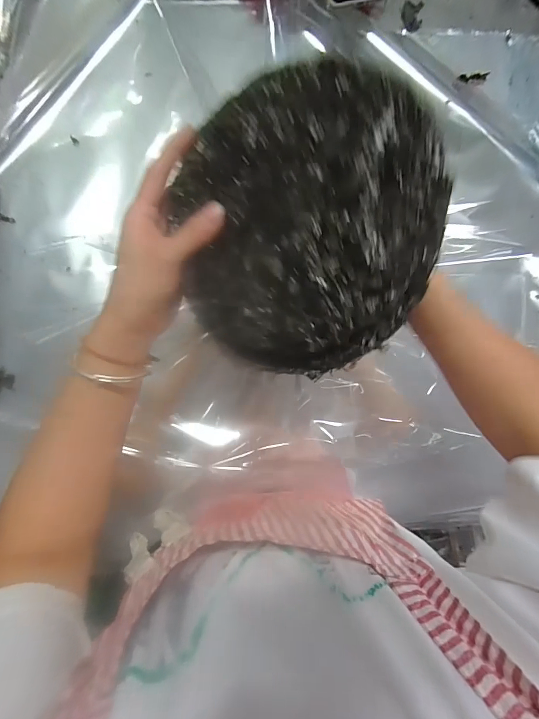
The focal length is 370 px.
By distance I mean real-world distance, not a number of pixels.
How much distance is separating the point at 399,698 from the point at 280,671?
57 millimetres

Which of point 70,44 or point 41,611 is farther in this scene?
point 70,44

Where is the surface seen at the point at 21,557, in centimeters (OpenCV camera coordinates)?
(-19.2, 15.3, 28.9)

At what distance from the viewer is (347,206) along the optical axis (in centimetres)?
25.5

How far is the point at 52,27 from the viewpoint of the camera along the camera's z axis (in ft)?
1.372

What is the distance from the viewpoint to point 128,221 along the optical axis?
0.290 m

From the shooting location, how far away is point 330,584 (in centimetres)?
22.5

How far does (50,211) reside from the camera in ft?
1.564

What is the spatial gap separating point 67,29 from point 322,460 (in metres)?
0.621

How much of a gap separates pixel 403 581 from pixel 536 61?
28.08 inches

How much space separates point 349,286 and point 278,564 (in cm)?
19.4

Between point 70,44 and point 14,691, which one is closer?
point 14,691

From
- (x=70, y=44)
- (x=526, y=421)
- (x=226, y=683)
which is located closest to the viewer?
(x=226, y=683)

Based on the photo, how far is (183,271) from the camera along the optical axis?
0.297 metres

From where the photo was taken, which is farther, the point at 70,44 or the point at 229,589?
the point at 70,44

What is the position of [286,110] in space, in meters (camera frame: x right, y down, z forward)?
(0.013, -0.180, 0.270)

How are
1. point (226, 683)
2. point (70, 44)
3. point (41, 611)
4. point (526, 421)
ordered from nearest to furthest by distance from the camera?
point (226, 683)
point (41, 611)
point (526, 421)
point (70, 44)

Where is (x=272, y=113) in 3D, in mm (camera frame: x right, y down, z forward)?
(2, -181, 275)

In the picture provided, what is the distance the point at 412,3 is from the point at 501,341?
1.790ft

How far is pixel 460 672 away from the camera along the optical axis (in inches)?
7.09

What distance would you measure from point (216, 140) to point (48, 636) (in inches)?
14.72

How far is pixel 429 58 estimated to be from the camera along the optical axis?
1.735 feet

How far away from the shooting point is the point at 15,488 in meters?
0.306
